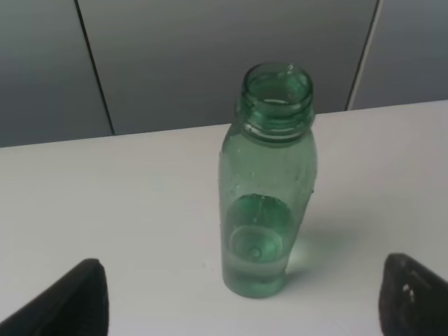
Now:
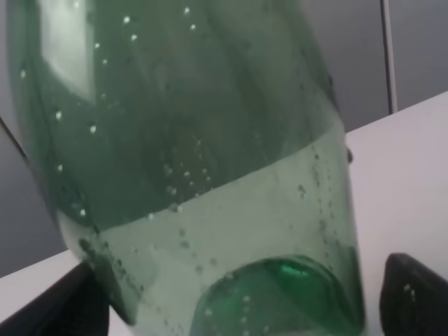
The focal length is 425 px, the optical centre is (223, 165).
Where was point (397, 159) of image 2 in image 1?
[337, 149]
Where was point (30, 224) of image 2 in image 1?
[77, 103]
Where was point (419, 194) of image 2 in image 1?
[340, 176]
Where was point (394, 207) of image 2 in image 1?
[324, 179]
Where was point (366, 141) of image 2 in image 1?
[324, 131]
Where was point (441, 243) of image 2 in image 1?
[339, 206]
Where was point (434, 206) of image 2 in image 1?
[344, 185]
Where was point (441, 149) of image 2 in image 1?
[362, 152]
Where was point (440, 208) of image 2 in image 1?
[347, 187]
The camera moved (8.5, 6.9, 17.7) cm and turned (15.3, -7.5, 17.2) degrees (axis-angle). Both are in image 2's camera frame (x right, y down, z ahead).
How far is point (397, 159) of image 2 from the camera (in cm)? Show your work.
Match in image 1: (337, 149)
Lens distortion: small
Corrected for the turn = (337, 149) rotated by (-15.3, 7.5, -17.2) degrees = (408, 220)
Parallax in y = 220 − 159 = 61 px
Pixels from centre = 220 − 165 = 55 px
Depth = (focal length × move down − pixels from centre × move ahead) ÷ parallax = (425 × 6.9 − 55 × 17.7) ÷ 61 = (2932.5 − 973.5) ÷ 61 = 1959 ÷ 61 = 32.1 cm
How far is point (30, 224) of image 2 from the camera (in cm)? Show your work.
Match in image 1: (77, 103)
Lens distortion: small
Corrected for the turn = (77, 103) rotated by (-15.3, 7.5, -17.2) degrees = (141, 253)
Parallax in x = 141 − 30 = 111 px
Pixels from centre = 141 − 223 = -82 px
Depth = (focal length × move right − pixels from centre × move ahead) ÷ parallax = (425 × 8.5 − (-82) × 17.7) ÷ 111 = (3612.5 − (-1451.4)) ÷ 111 = 5063.9 ÷ 111 = 45.6 cm
